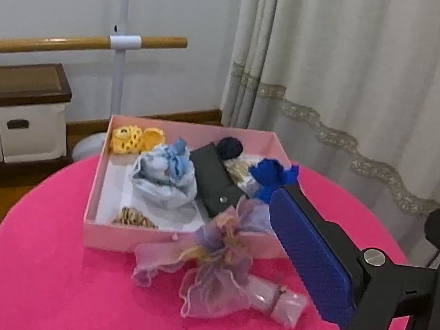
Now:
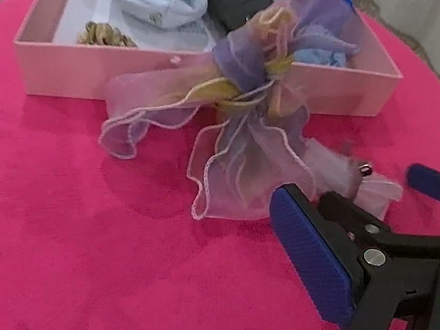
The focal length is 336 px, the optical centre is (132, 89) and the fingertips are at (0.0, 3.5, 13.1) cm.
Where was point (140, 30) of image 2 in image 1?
[153, 207]
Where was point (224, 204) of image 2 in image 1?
[198, 309]
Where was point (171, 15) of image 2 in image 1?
[173, 201]
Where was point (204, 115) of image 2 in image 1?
[189, 264]
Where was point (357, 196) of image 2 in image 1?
[274, 310]
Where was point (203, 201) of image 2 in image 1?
[187, 307]
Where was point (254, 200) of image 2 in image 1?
[216, 307]
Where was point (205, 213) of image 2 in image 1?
[187, 313]
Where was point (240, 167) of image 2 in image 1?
[208, 290]
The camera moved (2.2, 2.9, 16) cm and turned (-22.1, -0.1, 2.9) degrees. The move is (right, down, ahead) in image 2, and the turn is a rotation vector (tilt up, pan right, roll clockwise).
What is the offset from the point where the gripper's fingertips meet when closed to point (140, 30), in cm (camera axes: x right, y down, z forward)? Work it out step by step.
In image 1: (153, 207)
Lens distortion: too large to triangulate
Depth ≈ 26.9 cm
Right of the camera = (x - centre x) · depth / focal length = (140 - 132) · 26.9 / 336 = 0.6 cm
Down from the camera = (y - centre y) · depth / focal length = (30 - 89) · 26.9 / 336 = -4.7 cm
From the fingertips = (right, down, depth) - fingertips = (0.6, -4.7, 26.9) - (0.0, 3.5, 13.1) = (0.6, -8.2, 13.8) cm
If I closed now, would that point be between the fingertips? no
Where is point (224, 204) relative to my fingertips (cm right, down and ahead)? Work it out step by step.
In image 1: (198, 309)
Lens distortion: too large to triangulate
Depth ≈ 17.7 cm
Right of the camera ≈ 5.2 cm
Down from the camera ≈ 6.5 cm
From the fingertips = (right, down, depth) - fingertips = (5.2, 6.5, 17.7) - (0.0, 3.5, 13.1) = (5.2, 3.0, 4.6) cm
If I closed now, would that point be between the fingertips? no
